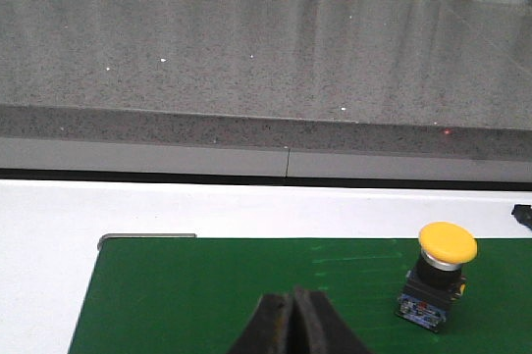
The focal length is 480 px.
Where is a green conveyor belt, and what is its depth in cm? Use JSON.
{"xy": [169, 303], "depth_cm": 35.7}
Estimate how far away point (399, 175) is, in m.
0.627
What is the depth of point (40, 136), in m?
0.547
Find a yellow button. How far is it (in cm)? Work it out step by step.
Pixel: (444, 240)
Opposite edges: (420, 242), (476, 242)
Size in the image = 476 − 420 = 56 px
Physical size ≈ 3.7 cm
Depth = focal length × physical size ÷ size in the image = 480 × 3.7 ÷ 56 = 31.7 cm
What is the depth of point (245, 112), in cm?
55.4
